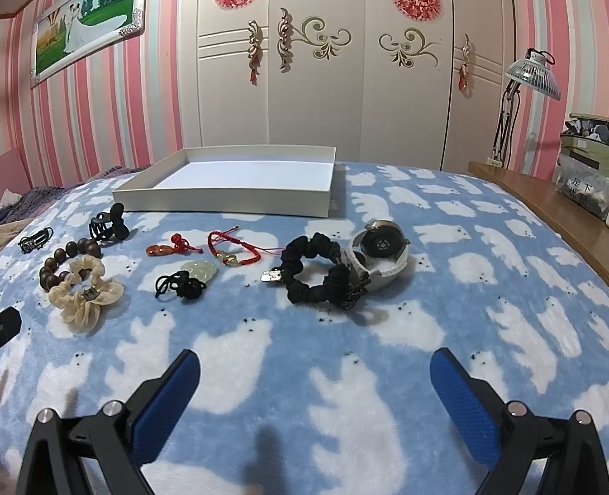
(1) Please compare the wardrobe @ x=336, y=84 and the white shallow box @ x=223, y=197 and say which is nearer to the camera.
Solution: The white shallow box.
(2) Which of the spot at x=225, y=335 and the black scrunchie @ x=313, y=272 is the camera farther from?
Solution: The black scrunchie @ x=313, y=272.
(3) I need to know: is the cream scrunchie @ x=85, y=295 nearer the camera than the white watch @ x=379, y=254 is?
Solution: Yes.
(4) Calculate the distance from the wardrobe @ x=336, y=84 to the white shallow box @ x=223, y=197. Use cm.
Solution: 98.7 centimetres.
(5) How far is the spot at x=490, y=356 from where the picture was taken? Use cm.
Solution: 16.2 centimetres.
(6) Which is further off, the spot at x=361, y=359 or the spot at x=239, y=465?
Solution: The spot at x=361, y=359.
(7) Checking: how far is the spot at x=541, y=170 from my camera right now? Use cm.
Solution: 93.0 centimetres.
